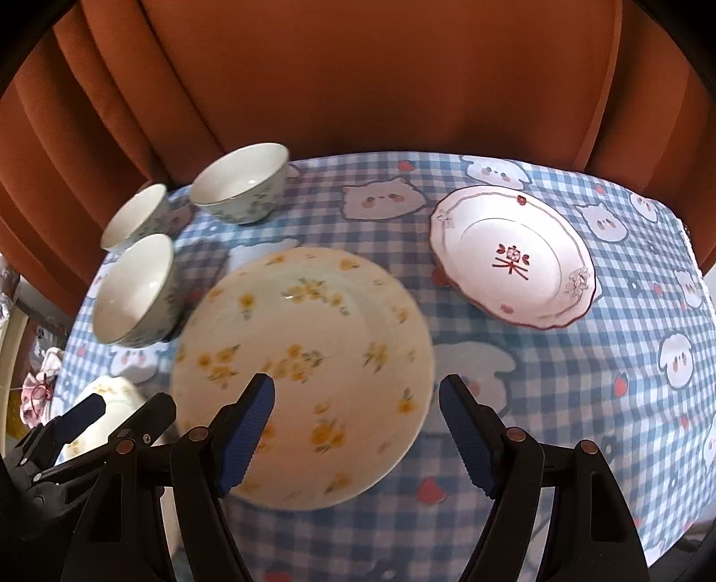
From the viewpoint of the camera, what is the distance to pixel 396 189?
32.4 centimetres

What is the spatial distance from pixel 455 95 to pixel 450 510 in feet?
1.480

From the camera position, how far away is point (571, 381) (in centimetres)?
18.2

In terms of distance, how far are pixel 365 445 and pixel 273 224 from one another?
268mm

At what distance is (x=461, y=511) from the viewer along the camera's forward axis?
5.90 inches

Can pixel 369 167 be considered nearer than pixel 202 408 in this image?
No

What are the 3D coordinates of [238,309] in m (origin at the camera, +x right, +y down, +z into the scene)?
(-0.104, 0.002, 0.229)

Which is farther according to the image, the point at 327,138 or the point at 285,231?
the point at 327,138

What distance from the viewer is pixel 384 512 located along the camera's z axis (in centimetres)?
15.8

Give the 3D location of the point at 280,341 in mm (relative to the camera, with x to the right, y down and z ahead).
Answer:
(-64, 29, 226)

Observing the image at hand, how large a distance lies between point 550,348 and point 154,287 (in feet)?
1.327

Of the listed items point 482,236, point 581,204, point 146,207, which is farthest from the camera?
point 146,207

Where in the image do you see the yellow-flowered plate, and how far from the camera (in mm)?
(304, 358), 217 mm

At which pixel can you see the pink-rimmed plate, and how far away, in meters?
(515, 257), 0.245 meters

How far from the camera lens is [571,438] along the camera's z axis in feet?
0.522

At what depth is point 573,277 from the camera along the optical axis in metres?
0.210

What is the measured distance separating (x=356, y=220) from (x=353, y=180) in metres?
0.086

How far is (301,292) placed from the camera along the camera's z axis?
9.32 inches

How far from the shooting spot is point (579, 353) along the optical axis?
193 millimetres
